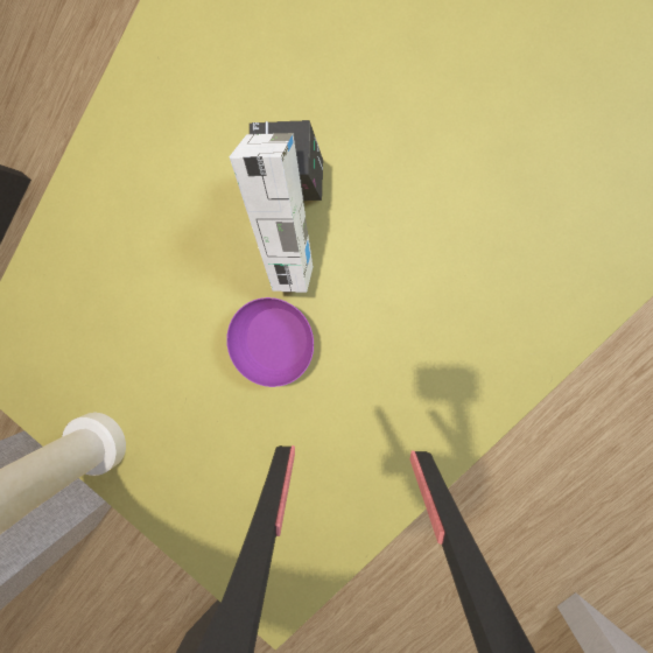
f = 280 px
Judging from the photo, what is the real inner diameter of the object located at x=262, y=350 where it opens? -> 10.6 cm.
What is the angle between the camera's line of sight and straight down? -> 11°.
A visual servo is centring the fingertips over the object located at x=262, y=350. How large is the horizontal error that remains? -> 11.1 cm.
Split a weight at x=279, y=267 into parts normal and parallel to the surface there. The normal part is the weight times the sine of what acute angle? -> 45°.
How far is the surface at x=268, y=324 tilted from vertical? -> 90°.
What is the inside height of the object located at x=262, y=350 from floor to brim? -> 2.6 cm.
